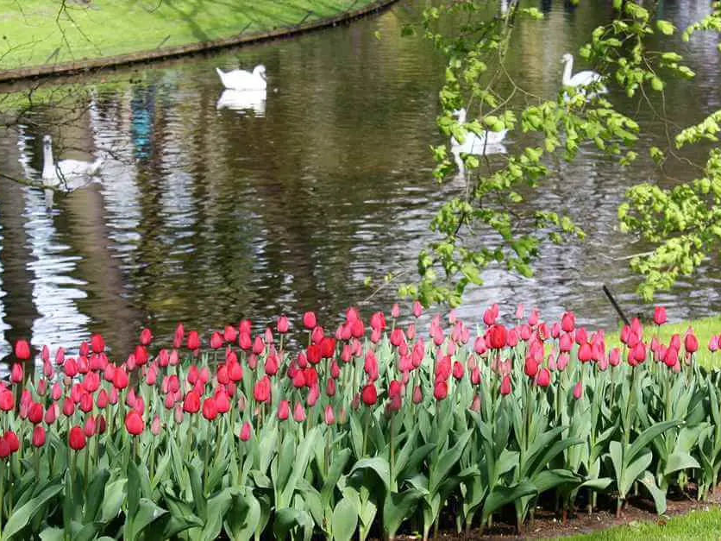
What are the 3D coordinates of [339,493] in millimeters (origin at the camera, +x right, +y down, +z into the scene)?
(-113, 1194, 7032)

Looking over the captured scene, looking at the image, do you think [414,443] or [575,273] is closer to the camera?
[414,443]

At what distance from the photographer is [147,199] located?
21.5 m

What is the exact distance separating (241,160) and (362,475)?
17.9m

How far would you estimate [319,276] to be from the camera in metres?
16.8

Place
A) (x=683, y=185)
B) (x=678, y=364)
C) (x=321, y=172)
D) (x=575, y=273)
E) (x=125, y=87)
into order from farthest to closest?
(x=125, y=87)
(x=321, y=172)
(x=575, y=273)
(x=683, y=185)
(x=678, y=364)

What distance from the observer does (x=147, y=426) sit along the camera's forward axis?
23.9ft

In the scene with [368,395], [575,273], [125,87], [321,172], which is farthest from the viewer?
[125,87]

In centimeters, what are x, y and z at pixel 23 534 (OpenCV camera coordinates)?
(-166, 130, 649)

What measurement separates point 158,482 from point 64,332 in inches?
322

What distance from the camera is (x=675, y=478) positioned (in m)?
7.92

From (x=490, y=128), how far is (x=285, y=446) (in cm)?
312

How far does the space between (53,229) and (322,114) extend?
11056mm

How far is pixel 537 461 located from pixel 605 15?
51.9 m

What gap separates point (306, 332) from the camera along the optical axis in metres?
14.7

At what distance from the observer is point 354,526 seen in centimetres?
677

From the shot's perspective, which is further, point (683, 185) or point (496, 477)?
point (683, 185)

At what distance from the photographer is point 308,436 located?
6744 millimetres

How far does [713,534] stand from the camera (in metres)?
7.11

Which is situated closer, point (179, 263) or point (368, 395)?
point (368, 395)

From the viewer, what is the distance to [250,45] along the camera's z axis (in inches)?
1791

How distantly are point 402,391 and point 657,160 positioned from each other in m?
4.47

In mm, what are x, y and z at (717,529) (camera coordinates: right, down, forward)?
(1962, 1420, 7211)
